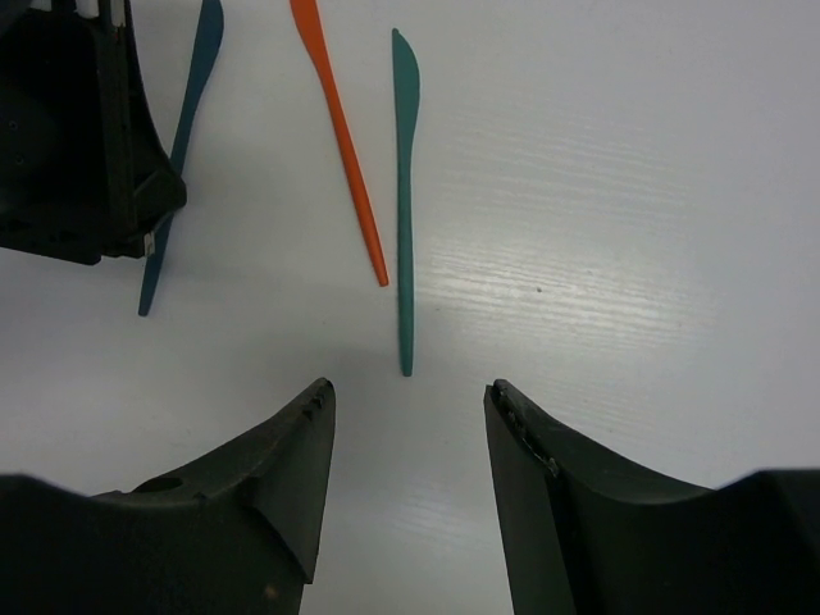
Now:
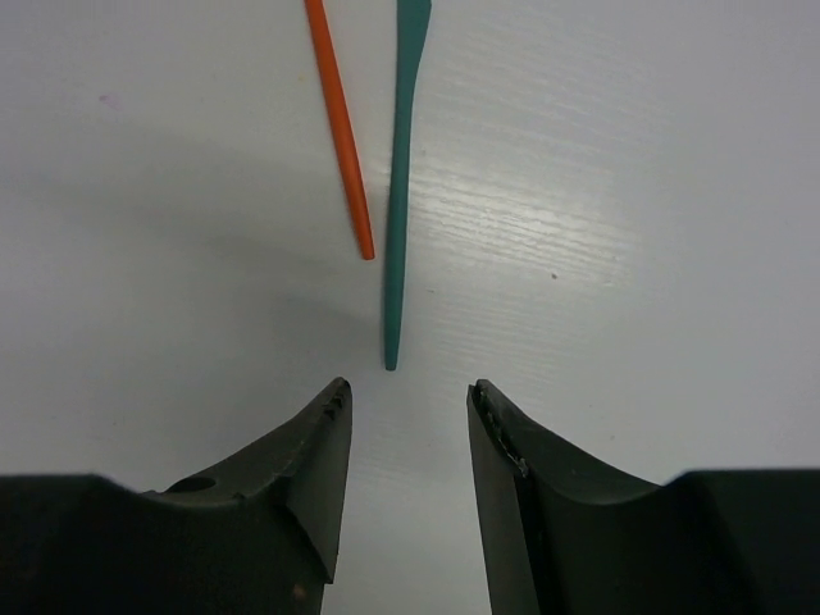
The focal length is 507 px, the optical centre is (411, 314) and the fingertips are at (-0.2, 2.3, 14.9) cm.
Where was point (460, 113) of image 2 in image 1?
[462, 175]
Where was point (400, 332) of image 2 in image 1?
[413, 341]
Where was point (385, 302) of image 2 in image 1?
[399, 316]
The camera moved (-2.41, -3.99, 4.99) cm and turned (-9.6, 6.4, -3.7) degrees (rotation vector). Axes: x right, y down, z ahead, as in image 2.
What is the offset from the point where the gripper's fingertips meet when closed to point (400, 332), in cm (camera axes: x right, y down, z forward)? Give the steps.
In image 1: (413, 341)
Lens distortion: small
With the camera's turn undone = (413, 341) rotated by (9.6, -6.4, 3.7) degrees = (357, 254)
Disparity in y = 254 - 332 = -78 px
Pixels from centre = 254 - 314 = -60 px
Depth = (focal length · move down - pixels from centre · move ahead) / disparity = (507 · (-3.99) - (-60) · 4.99) / (-78) = (-2022.93 - (-299.4)) / (-78) = -1723.53 / (-78) = 22.1 cm
Right of the camera = (x - centre x) · depth / focal length = (400 - 411) · 22.1 / 507 = -0.5 cm
Down from the camera = (y - centre y) · depth / focal length = (332 - 314) · 22.1 / 507 = 0.8 cm
Offset = (right, down, depth) - fingertips = (-0.5, 0.8, 22.1) - (-0.2, 2.3, 14.9) = (-0.3, -1.5, 7.2) cm
If I closed now, would that point be between the fingertips? no
